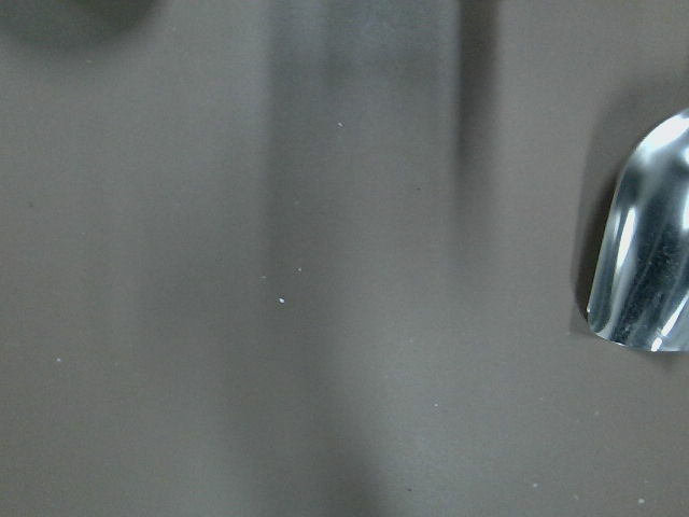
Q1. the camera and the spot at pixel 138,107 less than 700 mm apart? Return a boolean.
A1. true

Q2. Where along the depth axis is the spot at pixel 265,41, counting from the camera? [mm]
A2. ~317 mm

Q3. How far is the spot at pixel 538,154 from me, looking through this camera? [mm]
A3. ~311 mm

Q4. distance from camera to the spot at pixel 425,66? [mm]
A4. ~313 mm

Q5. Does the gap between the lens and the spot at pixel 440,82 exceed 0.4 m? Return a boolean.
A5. false

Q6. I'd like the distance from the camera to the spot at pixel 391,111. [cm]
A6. ~31.5 cm

